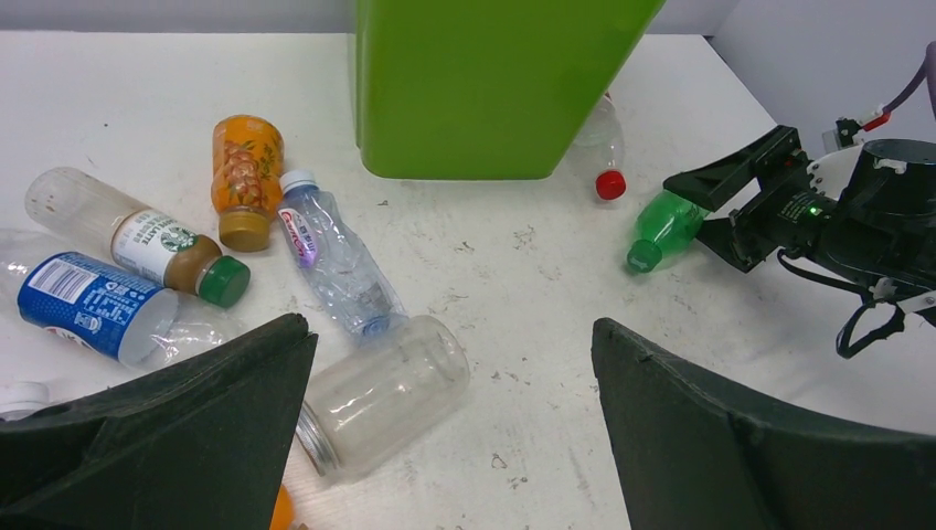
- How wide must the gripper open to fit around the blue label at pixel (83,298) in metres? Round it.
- 0.08 meters.
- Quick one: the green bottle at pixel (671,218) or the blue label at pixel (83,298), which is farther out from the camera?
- The green bottle.
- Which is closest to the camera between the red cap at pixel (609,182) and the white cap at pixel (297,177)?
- The white cap.
